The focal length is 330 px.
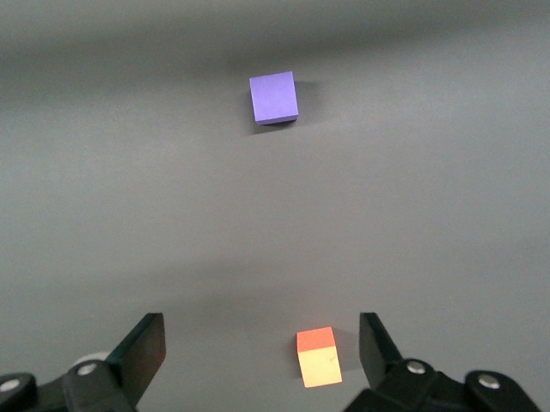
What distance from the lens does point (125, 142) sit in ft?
1.76

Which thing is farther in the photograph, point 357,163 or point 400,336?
point 400,336

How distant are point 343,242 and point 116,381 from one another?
465 millimetres

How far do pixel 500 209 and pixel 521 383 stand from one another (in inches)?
12.21

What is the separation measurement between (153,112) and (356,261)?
409mm

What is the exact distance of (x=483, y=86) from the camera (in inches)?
19.90

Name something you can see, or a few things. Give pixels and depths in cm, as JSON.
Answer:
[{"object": "orange block", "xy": [317, 356], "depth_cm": 51.2}, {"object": "purple block", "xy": [273, 97], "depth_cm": 46.1}]

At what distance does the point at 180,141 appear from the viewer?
533 mm

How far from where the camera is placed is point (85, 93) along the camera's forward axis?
20.79 inches

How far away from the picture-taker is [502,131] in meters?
0.51

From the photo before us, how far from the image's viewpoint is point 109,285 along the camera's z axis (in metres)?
0.57

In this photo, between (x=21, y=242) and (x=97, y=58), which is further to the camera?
(x=21, y=242)

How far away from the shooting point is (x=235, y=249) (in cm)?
55.5

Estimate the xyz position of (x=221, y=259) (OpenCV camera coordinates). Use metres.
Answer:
(-0.094, 0.088, 0.559)

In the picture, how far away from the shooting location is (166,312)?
57.6 cm

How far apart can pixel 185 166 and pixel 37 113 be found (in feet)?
0.84

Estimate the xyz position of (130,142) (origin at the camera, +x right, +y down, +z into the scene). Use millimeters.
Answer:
(-238, -105, 537)

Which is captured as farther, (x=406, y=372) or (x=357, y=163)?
(x=357, y=163)
